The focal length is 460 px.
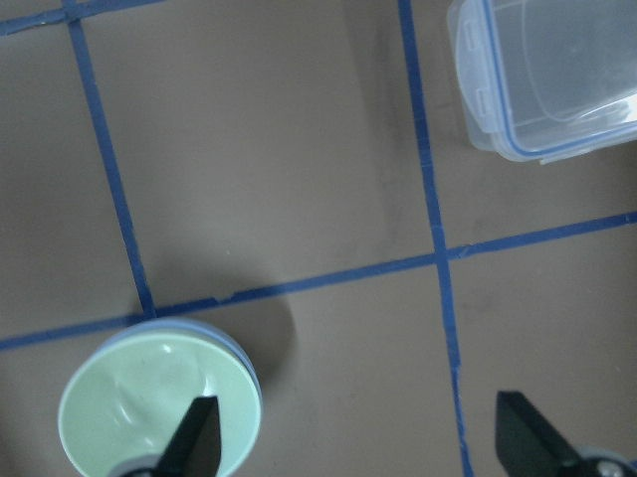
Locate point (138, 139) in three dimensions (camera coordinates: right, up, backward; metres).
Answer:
(-0.139, 0.076, -0.354)

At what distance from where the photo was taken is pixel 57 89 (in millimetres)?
345

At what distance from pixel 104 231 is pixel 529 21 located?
0.367 m

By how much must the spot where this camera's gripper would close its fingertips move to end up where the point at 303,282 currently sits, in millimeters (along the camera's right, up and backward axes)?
(-26, 21, -222)

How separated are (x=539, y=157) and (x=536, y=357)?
0.194m

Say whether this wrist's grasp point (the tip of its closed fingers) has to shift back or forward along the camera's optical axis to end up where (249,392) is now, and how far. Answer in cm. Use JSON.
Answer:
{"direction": "forward", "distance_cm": 19.4}

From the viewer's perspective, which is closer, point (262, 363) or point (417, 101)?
point (417, 101)

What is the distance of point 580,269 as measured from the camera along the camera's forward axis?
0.389 meters

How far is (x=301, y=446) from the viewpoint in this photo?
411mm

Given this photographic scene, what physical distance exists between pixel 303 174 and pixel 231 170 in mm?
56

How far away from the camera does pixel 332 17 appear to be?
0.345 metres

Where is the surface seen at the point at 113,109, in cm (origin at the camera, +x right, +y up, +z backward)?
(-15.6, 9.7, -34.9)

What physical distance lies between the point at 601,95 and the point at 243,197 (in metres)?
0.294

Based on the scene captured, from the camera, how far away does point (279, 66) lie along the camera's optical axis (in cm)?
34.9

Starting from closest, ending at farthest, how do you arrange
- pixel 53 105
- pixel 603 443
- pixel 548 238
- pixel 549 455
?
pixel 549 455 < pixel 53 105 < pixel 548 238 < pixel 603 443

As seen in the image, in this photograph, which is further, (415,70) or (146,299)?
(146,299)

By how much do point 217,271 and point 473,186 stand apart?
0.218 meters

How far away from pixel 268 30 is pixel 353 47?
0.065m

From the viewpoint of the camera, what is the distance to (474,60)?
30.7 cm

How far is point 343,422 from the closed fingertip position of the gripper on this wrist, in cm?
27.0

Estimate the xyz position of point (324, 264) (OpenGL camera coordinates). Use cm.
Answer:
(0.4, -2.2, -38.0)

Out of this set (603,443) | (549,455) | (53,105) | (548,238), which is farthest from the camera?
(603,443)

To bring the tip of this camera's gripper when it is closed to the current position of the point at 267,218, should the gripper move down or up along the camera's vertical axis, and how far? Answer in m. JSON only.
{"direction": "up", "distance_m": 0.074}

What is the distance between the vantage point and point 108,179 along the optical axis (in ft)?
1.178

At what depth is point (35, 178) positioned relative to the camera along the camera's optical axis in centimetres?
35.6

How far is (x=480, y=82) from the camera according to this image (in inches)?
11.96
